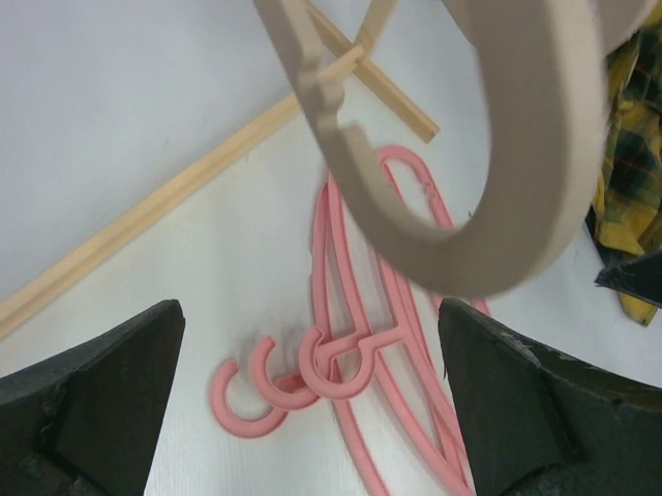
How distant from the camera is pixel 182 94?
50.2cm

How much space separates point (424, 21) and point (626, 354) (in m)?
0.503

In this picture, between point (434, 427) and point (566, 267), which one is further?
point (566, 267)

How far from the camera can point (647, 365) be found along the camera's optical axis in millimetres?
546

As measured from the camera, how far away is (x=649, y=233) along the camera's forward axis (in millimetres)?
587

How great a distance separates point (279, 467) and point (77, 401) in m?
0.378

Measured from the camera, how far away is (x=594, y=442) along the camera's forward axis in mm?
68

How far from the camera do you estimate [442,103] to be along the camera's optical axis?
23.16 inches

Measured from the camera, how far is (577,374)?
85mm

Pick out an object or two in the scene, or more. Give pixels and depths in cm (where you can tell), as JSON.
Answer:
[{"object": "beige hangers", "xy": [500, 155]}, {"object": "pink hooks", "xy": [304, 377], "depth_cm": 41.7}]

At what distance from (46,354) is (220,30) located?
0.410 m

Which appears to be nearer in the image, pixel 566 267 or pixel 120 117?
pixel 120 117

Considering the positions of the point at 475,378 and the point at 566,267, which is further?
the point at 566,267

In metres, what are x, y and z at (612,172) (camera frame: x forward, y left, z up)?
(0.596, -0.369, 0.100)

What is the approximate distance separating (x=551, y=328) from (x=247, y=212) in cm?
37.5

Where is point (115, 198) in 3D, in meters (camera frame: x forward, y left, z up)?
(0.449, 0.221, 0.050)

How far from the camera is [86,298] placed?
0.416m

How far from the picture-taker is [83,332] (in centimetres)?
40.7
